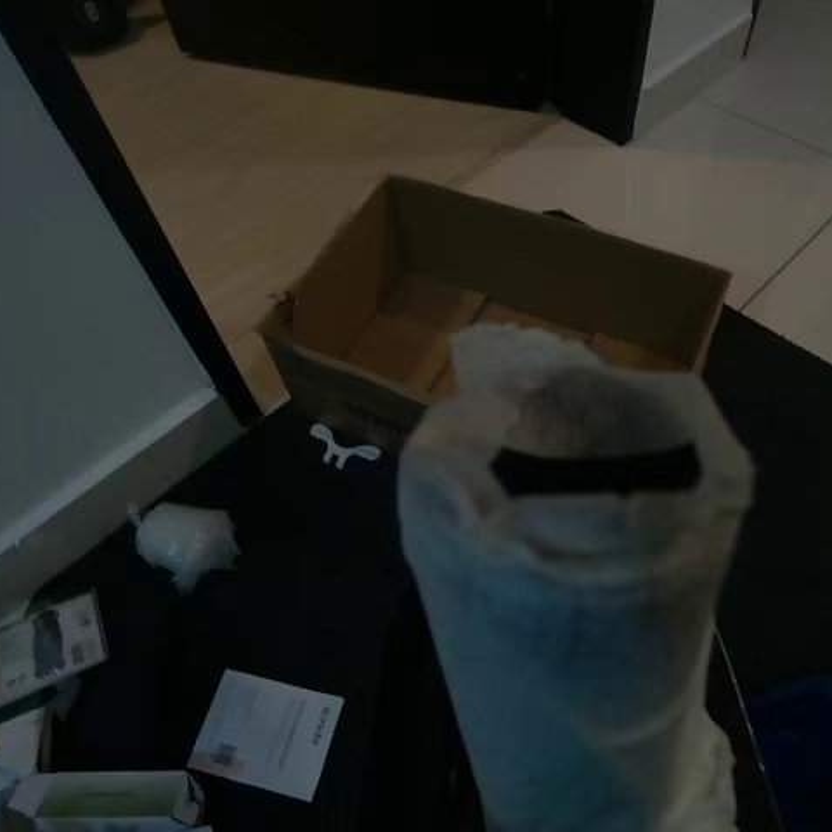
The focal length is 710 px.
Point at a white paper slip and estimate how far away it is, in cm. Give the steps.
Pixel: (266, 737)
Edges: (206, 716), (326, 750)
Size in pixels = √((326 - 206)² + (750 - 716)²) = 125 px
Physical size ≈ 12.4 cm
Depth = focal length × physical size / size in pixels = 710 × 12.4 / 125 = 70.4 cm
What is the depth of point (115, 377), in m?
0.693
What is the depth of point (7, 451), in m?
0.649
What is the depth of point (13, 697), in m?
0.669
